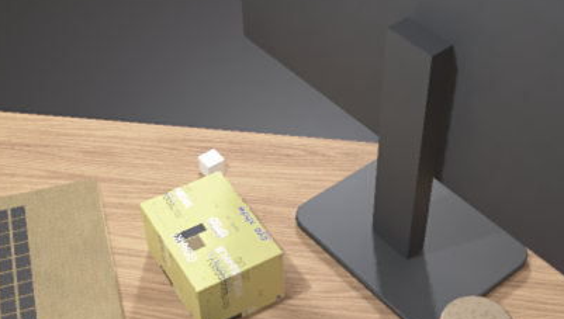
### which one is more distant the point at (x=99, y=197) or the box at (x=213, y=252)
Answer in a sentence.
The point at (x=99, y=197) lies farther out.

### which one is more distant the monitor at (x=525, y=66) or the point at (x=51, y=20)
Answer in a sentence.
The point at (x=51, y=20) lies farther out.

### which one is more distant the point at (x=13, y=200) or the point at (x=381, y=146)
Answer in a sentence.
The point at (x=13, y=200) lies farther out.

